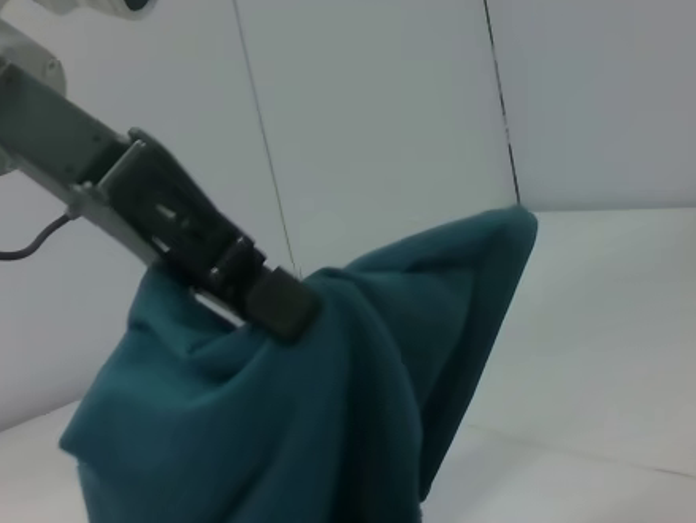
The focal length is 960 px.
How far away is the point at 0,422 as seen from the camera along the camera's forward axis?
2.929 ft

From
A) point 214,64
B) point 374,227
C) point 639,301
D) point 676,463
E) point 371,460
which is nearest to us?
point 371,460

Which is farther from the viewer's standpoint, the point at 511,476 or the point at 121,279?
the point at 121,279

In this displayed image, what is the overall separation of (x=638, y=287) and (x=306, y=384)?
1.843ft

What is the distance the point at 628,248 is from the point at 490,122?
1.184 ft

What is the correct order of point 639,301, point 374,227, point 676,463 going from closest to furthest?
1. point 676,463
2. point 639,301
3. point 374,227

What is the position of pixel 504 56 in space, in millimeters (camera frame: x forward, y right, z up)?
(1323, 214, 282)

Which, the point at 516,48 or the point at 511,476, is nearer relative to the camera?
the point at 511,476

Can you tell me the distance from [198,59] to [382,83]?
272 mm

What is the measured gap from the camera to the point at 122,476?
1.284 feet

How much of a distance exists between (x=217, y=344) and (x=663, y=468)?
0.938 ft

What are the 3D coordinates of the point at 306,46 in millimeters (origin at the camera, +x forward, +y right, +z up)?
(1149, -50, 259)

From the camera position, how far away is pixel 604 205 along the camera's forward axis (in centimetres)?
125.6

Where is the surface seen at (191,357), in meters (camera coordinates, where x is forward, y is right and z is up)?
(0.402, -0.066, -0.040)

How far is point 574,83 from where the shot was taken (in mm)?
1247

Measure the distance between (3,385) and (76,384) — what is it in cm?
7.2

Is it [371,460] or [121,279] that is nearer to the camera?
[371,460]

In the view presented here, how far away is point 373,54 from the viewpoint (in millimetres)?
1214

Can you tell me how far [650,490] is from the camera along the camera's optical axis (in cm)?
53.1

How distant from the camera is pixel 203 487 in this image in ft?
1.31

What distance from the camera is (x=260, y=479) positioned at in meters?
0.41

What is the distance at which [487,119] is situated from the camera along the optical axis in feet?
4.39

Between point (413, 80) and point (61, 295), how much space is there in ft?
1.83
